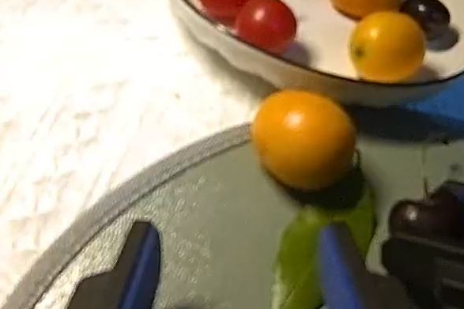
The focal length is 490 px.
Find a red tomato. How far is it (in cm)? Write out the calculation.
Position in the image: (268, 24)
Edges: (240, 11), (295, 34)
Apparent span = √((295 − 240)² + (34 − 11)²) = 60 px
True span ≈ 2.6 cm
Depth = focal length × true span ÷ apparent span = 490 × 2.6 ÷ 60 = 21.2 cm
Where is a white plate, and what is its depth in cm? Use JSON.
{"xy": [325, 28], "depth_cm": 24.0}
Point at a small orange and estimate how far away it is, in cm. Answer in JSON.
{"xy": [386, 46], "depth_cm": 19.9}
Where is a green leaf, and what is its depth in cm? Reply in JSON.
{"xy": [299, 295], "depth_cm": 14.1}
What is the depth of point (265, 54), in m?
0.180
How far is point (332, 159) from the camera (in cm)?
15.6
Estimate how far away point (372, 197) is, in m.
0.174
